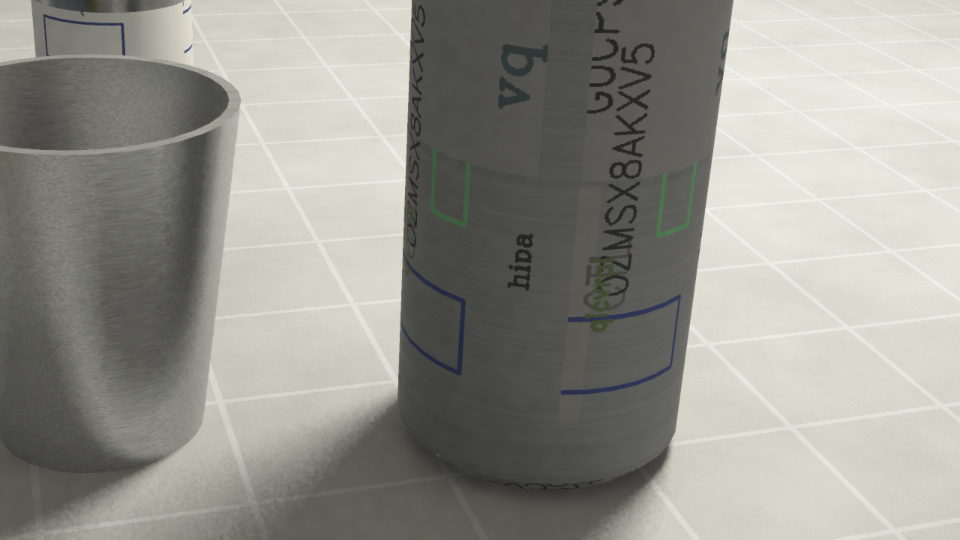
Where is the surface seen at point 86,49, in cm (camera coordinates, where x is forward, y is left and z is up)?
(48.9, 13.8, 7.7)

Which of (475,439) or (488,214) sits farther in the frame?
(475,439)

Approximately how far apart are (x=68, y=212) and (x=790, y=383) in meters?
0.221

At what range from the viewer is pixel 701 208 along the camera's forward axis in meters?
0.349

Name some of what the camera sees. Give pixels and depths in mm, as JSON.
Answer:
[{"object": "cup", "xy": [109, 255], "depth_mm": 327}]

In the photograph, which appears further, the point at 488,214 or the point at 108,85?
the point at 108,85

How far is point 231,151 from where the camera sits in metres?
0.347

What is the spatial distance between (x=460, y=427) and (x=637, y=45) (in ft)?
0.360

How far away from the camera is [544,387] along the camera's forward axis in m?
0.345

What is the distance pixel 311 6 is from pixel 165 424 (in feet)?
1.549

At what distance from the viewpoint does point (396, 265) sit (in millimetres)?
485

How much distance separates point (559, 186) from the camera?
1.057 ft

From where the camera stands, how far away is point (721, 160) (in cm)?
60.1

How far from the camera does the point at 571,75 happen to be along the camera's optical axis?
0.311m

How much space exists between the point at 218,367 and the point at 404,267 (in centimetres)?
8.1

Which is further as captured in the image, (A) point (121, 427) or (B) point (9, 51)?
(B) point (9, 51)

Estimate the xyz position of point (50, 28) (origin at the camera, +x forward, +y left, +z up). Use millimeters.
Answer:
(491, 151, 85)

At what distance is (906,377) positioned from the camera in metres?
0.432
